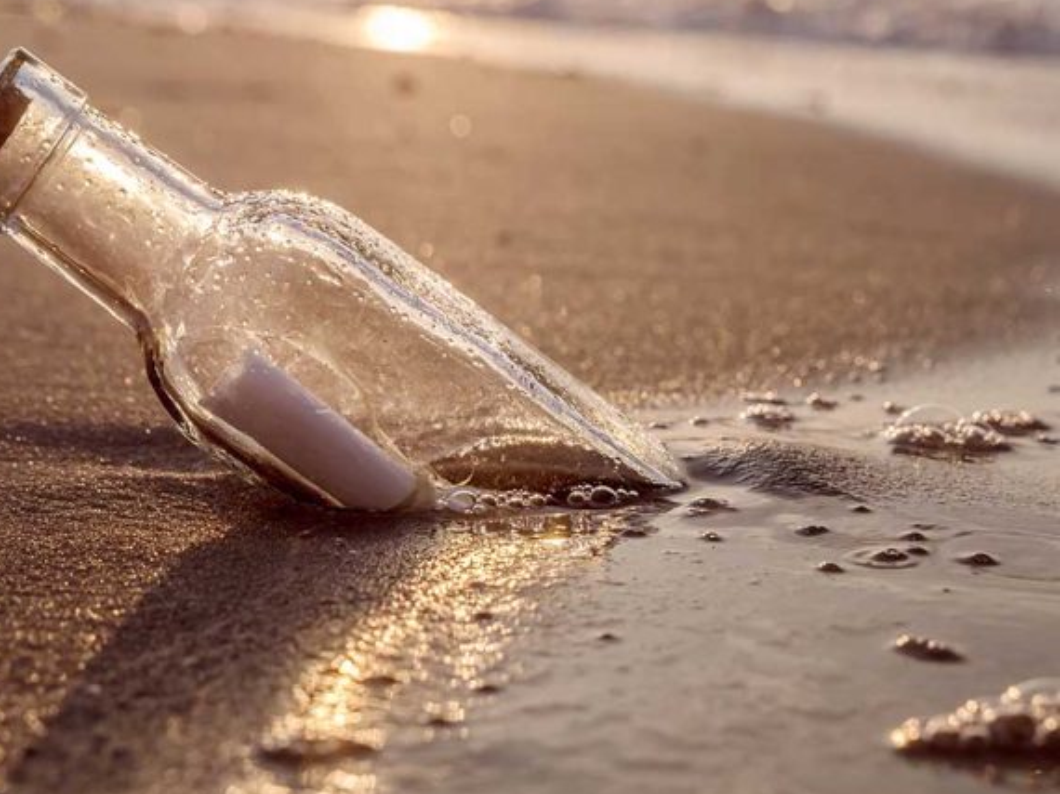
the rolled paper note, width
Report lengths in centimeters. 1.3
